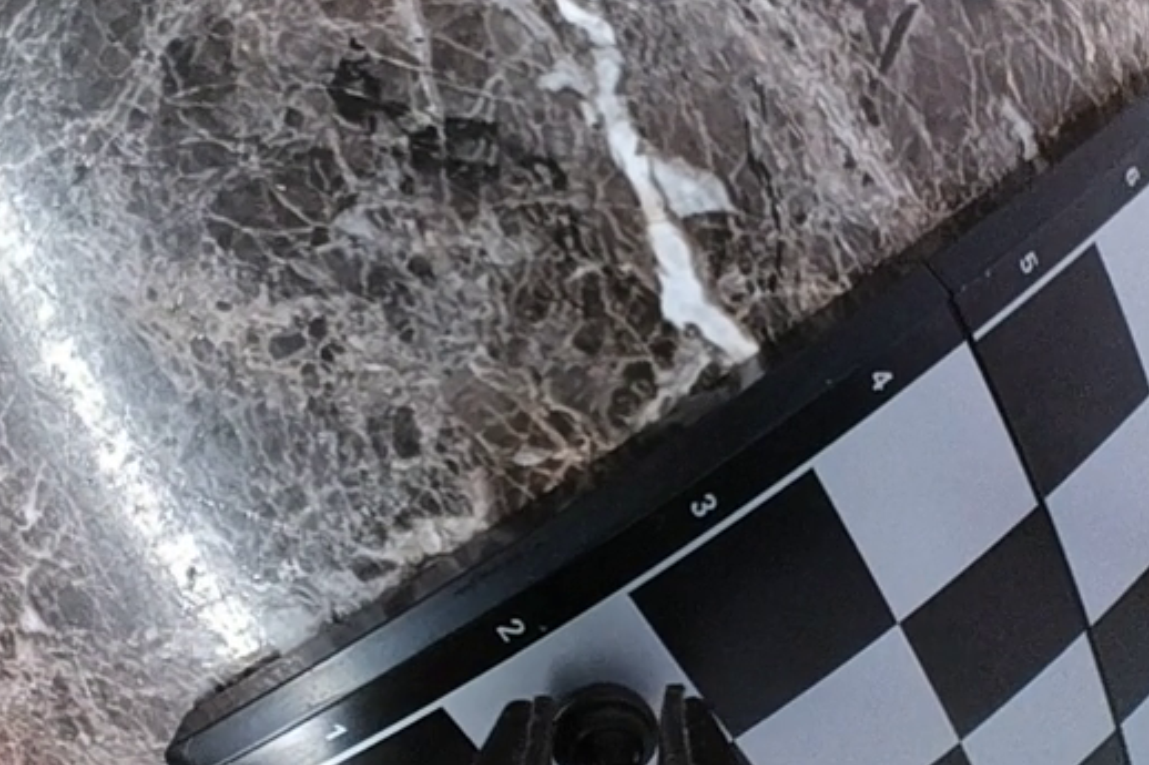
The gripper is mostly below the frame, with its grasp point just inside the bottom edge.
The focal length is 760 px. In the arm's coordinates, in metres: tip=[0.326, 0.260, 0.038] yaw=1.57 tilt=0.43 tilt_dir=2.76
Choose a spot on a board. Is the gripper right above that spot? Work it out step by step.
Board: pixel (985, 588)
Where the gripper would land: (605, 731)
Gap right in the image ≈ 0.065 m
Gap up in the image ≈ 0.011 m
Image right, in the arm's axes = (cos(yaw), sin(yaw)) = (cos(1.57), sin(1.57)) = (0.001, 1.000)
Image up, in the arm's axes = (-sin(yaw), cos(yaw)) = (-1.000, 0.001)
Move = gap right · image right + gap up · image up = 0.065 · (0.001, 1.000) + 0.011 · (-1.000, 0.001) = (-0.011, 0.065) m
Target = tip + move = (0.326, 0.260) + (-0.011, 0.065) = (0.315, 0.325) m
Length of the move = √((-0.011)² + 0.065²) = 0.066 m
Lined up (within 0.02 m)? 0.066 ≥ 0.02, so no
